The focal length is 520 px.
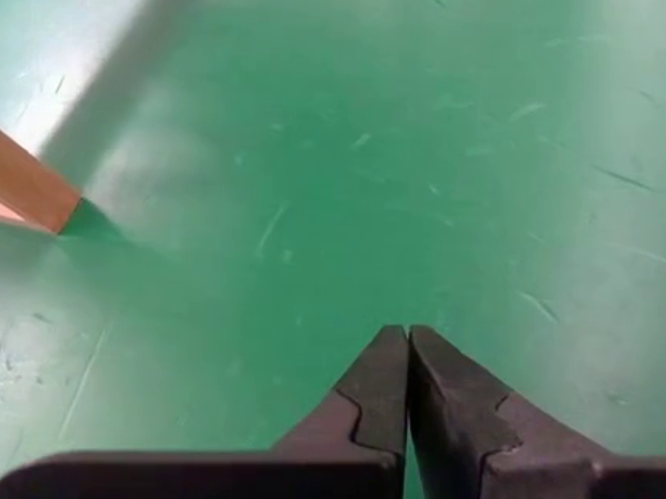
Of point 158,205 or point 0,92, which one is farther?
point 0,92

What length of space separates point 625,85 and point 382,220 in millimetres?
82

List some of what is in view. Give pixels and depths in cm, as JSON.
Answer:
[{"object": "table mat", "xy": [518, 146], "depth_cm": 14.9}]

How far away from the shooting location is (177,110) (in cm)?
22.0

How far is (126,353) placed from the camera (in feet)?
0.536

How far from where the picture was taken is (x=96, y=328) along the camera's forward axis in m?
0.174

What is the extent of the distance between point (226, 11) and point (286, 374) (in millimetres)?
184

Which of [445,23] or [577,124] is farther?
[445,23]

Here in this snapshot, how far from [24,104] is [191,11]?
98 millimetres

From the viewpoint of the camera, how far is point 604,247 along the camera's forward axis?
12.5cm

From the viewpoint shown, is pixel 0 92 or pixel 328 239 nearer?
pixel 328 239

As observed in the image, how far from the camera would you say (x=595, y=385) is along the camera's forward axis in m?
0.110

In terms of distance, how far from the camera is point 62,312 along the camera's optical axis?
0.601 ft

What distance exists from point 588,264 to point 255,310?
0.093 metres

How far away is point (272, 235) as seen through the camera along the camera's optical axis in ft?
0.545

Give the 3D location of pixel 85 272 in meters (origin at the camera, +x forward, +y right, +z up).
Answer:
(0.190, -0.089, -0.008)

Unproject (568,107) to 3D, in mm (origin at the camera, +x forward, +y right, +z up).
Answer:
(150, 70, 42)

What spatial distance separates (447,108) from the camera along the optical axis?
0.166 m
